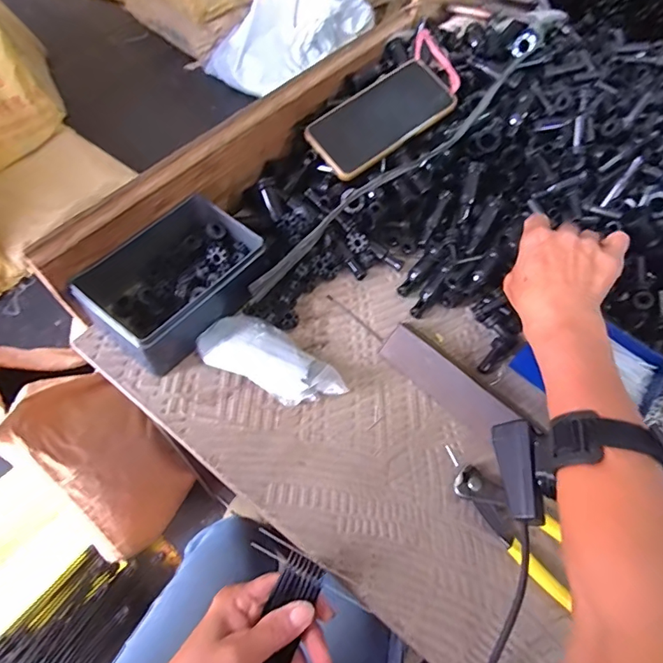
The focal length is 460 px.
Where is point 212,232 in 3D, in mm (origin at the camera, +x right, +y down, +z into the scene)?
(-116, -97, 453)

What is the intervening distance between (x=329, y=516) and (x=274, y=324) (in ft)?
0.58

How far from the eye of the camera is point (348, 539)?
1.174ft

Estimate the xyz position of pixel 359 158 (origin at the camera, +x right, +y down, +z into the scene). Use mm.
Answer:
(30, -184, 493)

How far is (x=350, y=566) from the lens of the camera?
0.35 metres

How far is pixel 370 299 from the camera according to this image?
18.85 inches

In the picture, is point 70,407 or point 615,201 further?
point 70,407

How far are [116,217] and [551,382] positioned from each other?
0.36 meters

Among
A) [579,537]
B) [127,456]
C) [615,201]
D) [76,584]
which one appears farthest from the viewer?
[76,584]

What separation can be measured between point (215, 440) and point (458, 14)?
0.63 meters

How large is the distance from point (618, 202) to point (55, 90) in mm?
1883

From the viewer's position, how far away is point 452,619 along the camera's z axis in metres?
0.34

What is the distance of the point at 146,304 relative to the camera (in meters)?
0.43

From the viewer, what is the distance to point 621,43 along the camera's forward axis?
0.55 metres

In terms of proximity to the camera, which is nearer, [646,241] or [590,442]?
[590,442]

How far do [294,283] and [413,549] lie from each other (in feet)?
0.84

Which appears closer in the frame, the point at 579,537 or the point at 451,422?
the point at 579,537

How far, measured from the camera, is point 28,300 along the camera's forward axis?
4.104 feet

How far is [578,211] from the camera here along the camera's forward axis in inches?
19.13

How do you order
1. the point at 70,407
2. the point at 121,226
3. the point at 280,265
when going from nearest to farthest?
the point at 121,226, the point at 280,265, the point at 70,407

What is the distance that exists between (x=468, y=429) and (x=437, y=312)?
125mm

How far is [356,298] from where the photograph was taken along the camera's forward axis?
0.48 m

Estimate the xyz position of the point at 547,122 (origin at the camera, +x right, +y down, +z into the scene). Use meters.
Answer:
(0.240, -0.231, 0.515)
